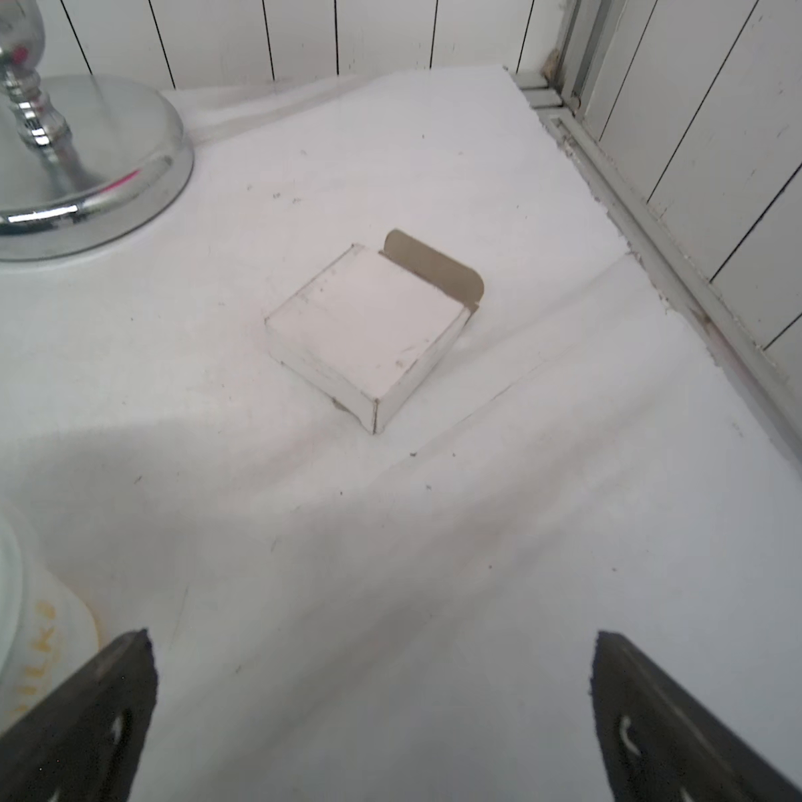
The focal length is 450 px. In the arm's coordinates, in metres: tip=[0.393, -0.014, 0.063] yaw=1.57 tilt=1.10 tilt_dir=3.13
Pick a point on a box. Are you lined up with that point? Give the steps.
Box: pixel (373, 321)
Spot straight below the gripper: (377, 688)
Gap right in the image ≈ -0.003 m
Gap up in the image ≈ 0.123 m
Image right, in the arm's axes = (cos(yaw), sin(yaw)) = (cos(1.57), sin(1.57)) = (0.001, 1.000)
Image up, in the arm's axes = (-sin(yaw), cos(yaw)) = (-1.000, 0.001)
Move = gap right × image right + gap up × image up = -0.003 × (0.001, 1.000) + 0.123 × (-1.000, 0.001) = (-0.123, -0.003) m
Goal = tip + move = (0.393, -0.014) + (-0.123, -0.003) = (0.270, -0.017) m
Distance to move = √((-0.123)² + (-0.003)²) = 0.123 m
Lined up (within 0.02 m)? 0.123 ≥ 0.02, so no
